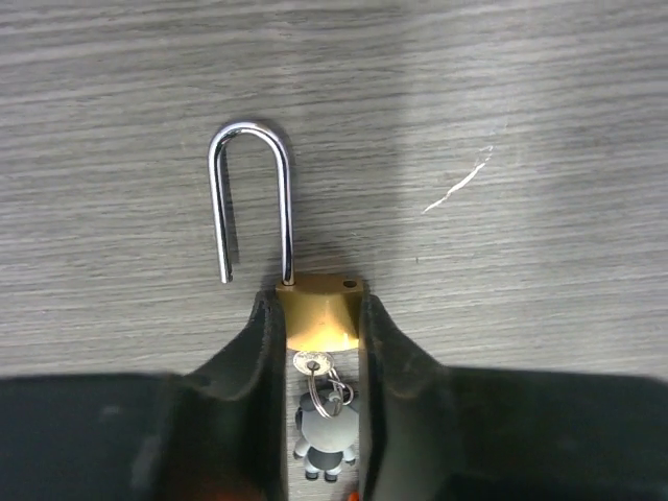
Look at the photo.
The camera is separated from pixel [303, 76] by 11.1 centimetres.
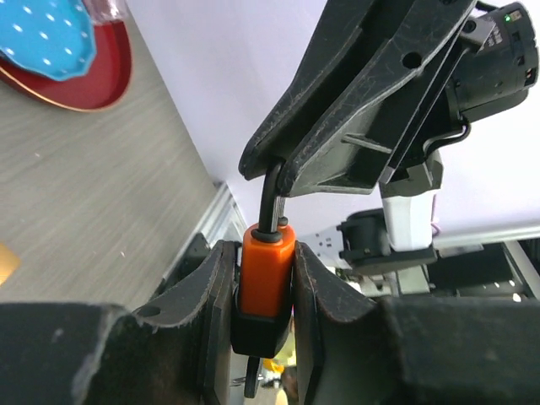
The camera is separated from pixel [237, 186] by 93.2 centimetres.
